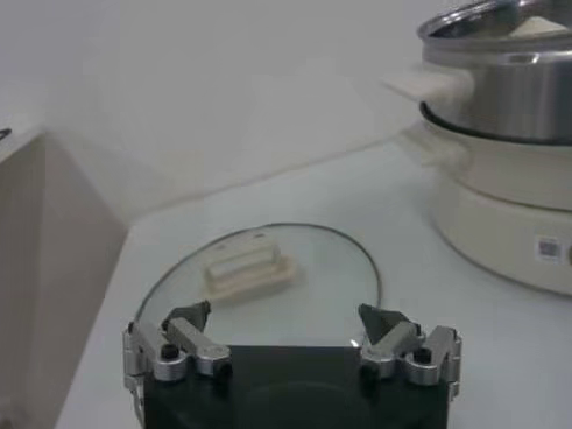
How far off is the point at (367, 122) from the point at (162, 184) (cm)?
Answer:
38.5 cm
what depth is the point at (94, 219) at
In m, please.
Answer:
0.699 m
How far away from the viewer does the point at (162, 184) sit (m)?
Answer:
0.687 m
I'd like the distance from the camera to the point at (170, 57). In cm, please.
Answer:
59.3 cm
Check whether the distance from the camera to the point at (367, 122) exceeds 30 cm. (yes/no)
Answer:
yes
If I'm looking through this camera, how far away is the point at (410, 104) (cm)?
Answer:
68.5 cm
